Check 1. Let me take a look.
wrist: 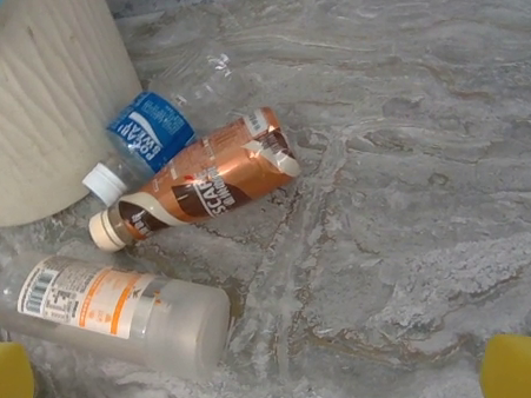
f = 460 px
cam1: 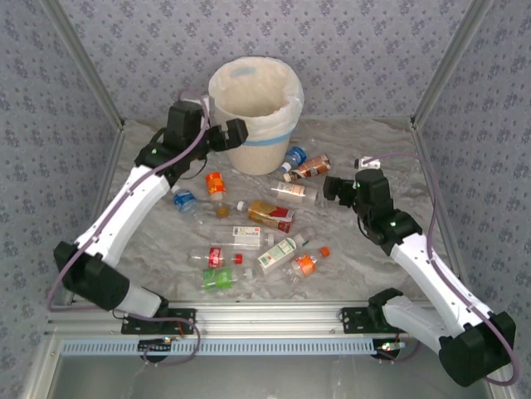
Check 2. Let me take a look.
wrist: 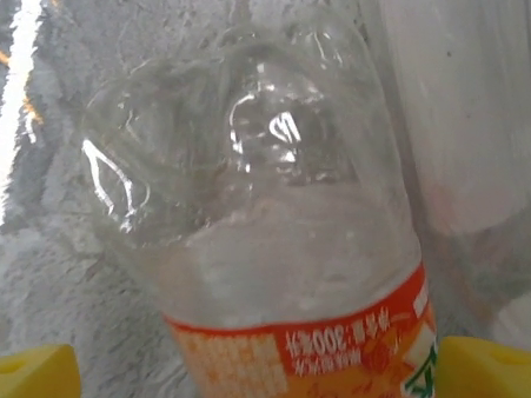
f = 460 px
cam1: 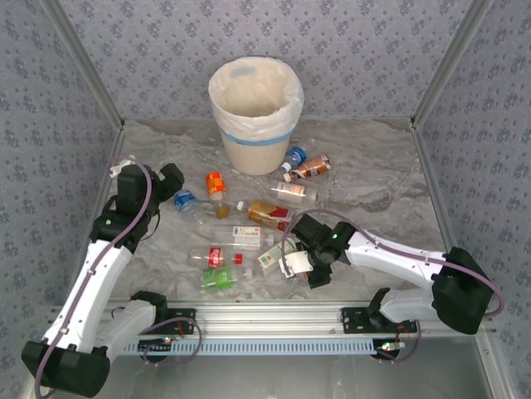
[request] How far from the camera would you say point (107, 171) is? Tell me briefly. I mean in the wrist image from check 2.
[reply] The image puts point (107, 171) at a depth of 4.4 in.
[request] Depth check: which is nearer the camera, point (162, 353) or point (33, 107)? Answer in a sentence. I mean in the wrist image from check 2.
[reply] Between point (162, 353) and point (33, 107), the one closer to the camera is point (33, 107).
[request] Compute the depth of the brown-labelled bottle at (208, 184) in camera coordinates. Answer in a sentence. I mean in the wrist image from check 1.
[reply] Relative to the camera, the brown-labelled bottle at (208, 184) sits at a depth of 12.8 in.
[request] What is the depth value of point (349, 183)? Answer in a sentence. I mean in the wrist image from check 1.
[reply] Relative to the camera, point (349, 183) sits at a depth of 14.3 in.
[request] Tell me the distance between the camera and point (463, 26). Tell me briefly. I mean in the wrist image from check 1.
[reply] Along the camera's viewing axis, point (463, 26) is 17.0 in out.
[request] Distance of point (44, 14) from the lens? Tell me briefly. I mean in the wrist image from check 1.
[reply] The image puts point (44, 14) at a depth of 10.9 in.
